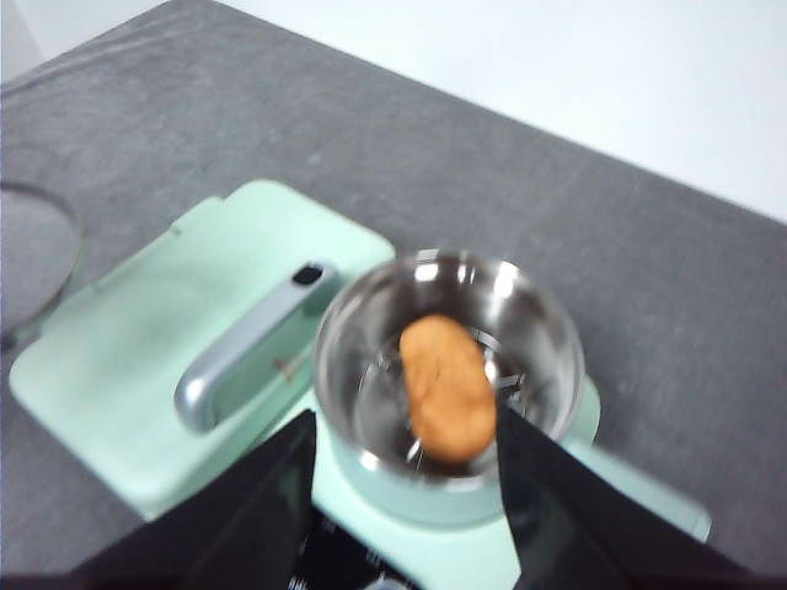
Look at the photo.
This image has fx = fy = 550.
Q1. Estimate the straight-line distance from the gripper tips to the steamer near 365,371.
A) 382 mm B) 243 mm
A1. B)

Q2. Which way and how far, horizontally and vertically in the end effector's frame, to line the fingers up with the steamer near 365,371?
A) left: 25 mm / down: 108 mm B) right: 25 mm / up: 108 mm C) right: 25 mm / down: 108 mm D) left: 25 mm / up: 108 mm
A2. A)

